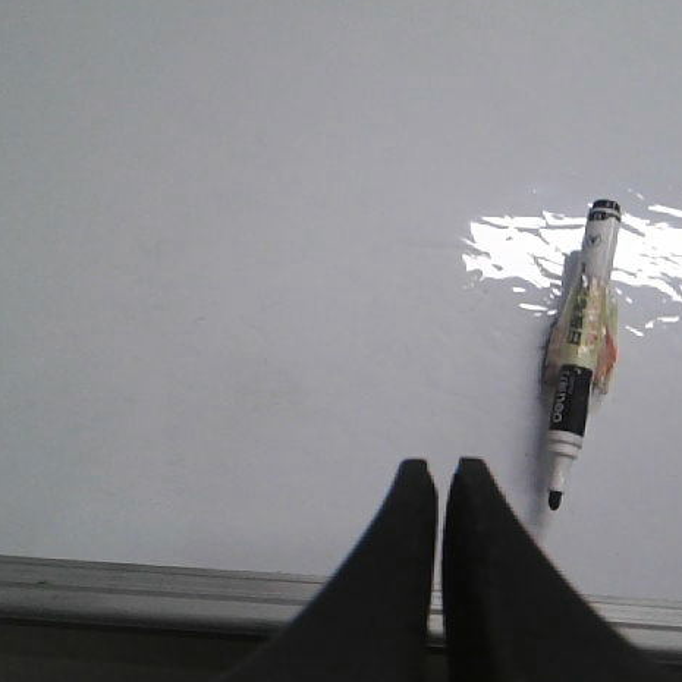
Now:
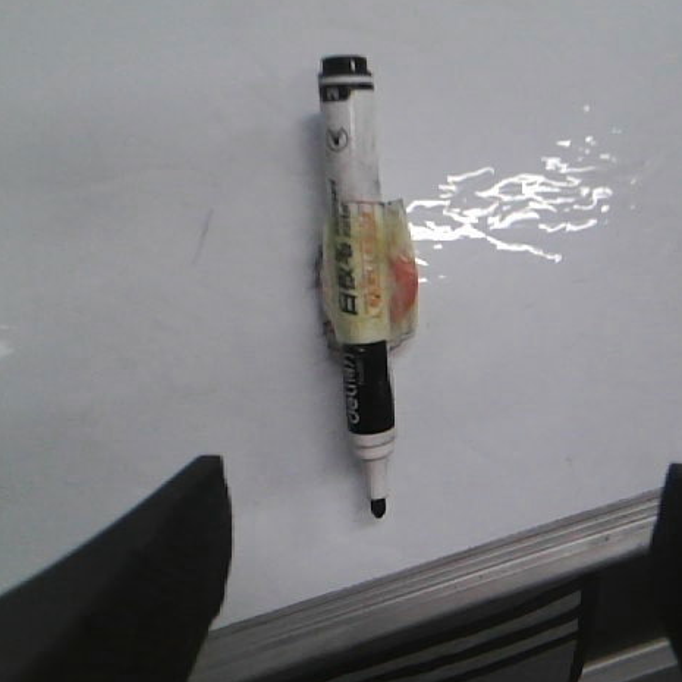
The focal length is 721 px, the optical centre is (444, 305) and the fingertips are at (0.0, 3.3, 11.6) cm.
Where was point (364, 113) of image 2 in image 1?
[612, 231]
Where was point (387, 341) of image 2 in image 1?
[592, 374]
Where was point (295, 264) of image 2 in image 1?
[534, 330]
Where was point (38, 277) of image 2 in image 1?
[375, 290]
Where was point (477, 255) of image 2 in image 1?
[661, 364]
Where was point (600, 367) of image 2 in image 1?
out of view
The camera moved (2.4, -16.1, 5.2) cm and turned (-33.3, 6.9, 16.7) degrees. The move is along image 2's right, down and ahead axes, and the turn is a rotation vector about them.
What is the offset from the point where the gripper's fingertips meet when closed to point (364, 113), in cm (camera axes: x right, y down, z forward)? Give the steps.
Match in image 1: (612, 231)
Lens distortion: small
With the camera's turn undone = (612, 231) rotated by (33.3, -6.9, -16.7) degrees = (448, -319)
Disparity in y = -319 - 113 = -432 px
Pixels from centre = -319 - 305 = -624 px
Depth = (focal length · move down - pixels from centre · move ahead) / disparity = (721 · (-16.1) - (-624) · 5.2) / (-432) = (-11608.1 - (-3244.8)) / (-432) = -8363.3 / (-432) = 19.4 cm
Right of the camera = (x - centre x) · depth / focal length = (364 - 444) · 19.4 / 721 = -2.2 cm
Down from the camera = (y - centre y) · depth / focal length = (113 - 305) · 19.4 / 721 = -5.2 cm
Offset = (right, down, depth) - fingertips = (-2.2, -5.2, 19.4) - (0.0, 3.3, 11.6) = (-2.2, -8.5, 7.8) cm
Would the fingertips close on that exact spot? no
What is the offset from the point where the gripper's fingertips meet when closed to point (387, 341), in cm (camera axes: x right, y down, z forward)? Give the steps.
Match in image 1: (592, 374)
Lens distortion: small
With the camera's turn undone = (592, 374) rotated by (33.3, -6.9, -16.7) degrees = (464, -108)
Disparity in y = -108 - 341 = -449 px
Pixels from centre = -108 - 305 = -413 px
Depth = (focal length · move down - pixels from centre · move ahead) / disparity = (721 · (-16.1) - (-413) · 5.2) / (-449) = (-11608.1 - (-2147.6)) / (-449) = -9460.5 / (-449) = 21.1 cm
Right of the camera = (x - centre x) · depth / focal length = (387 - 444) · 21.1 / 721 = -1.7 cm
Down from the camera = (y - centre y) · depth / focal length = (341 - 305) · 21.1 / 721 = 1.1 cm
Offset = (right, down, depth) - fingertips = (-1.7, 1.1, 21.1) - (0.0, 3.3, 11.6) = (-1.7, -2.2, 9.5) cm
Would the fingertips close on that exact spot? no
